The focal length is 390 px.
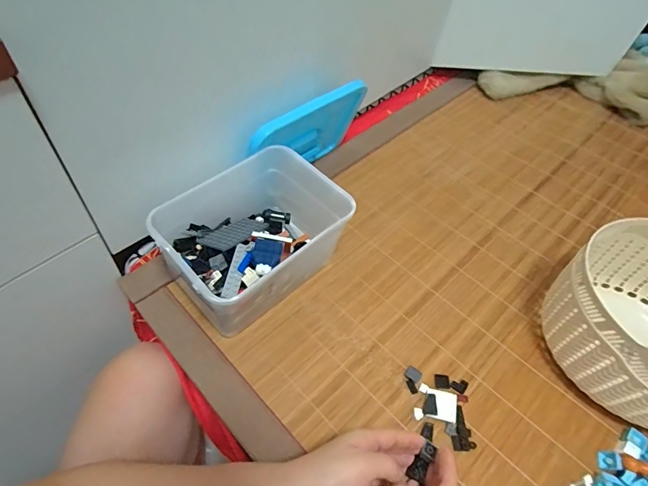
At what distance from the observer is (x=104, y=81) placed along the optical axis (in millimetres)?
354

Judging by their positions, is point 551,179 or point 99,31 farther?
point 551,179

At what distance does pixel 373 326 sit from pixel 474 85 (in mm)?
655

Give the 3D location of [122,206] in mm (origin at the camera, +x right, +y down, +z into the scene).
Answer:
(-277, -49, 505)

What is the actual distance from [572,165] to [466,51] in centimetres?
36.2

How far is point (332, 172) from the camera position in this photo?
67.6 centimetres

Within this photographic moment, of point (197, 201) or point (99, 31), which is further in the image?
point (197, 201)

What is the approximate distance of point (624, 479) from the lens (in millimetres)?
431

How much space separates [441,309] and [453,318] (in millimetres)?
19

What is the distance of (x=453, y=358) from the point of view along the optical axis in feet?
1.644

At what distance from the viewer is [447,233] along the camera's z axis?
2.060 ft

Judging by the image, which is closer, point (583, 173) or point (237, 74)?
point (237, 74)

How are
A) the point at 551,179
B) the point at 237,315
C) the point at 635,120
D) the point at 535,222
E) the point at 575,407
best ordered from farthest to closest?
the point at 635,120, the point at 551,179, the point at 535,222, the point at 575,407, the point at 237,315

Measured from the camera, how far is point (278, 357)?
0.468 meters

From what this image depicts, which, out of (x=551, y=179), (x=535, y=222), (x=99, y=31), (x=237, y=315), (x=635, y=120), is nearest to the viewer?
(x=99, y=31)

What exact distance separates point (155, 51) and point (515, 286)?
1.785 feet

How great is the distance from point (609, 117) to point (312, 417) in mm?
860

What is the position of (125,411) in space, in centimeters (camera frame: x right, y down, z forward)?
(-23.1, 19.6, 41.9)

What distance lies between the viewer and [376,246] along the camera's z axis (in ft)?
1.946

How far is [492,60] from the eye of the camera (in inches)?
37.60

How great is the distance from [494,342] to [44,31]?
1.824ft

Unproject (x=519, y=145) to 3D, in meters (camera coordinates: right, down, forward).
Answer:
(0.356, -0.180, 0.782)

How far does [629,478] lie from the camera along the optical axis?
0.432 meters
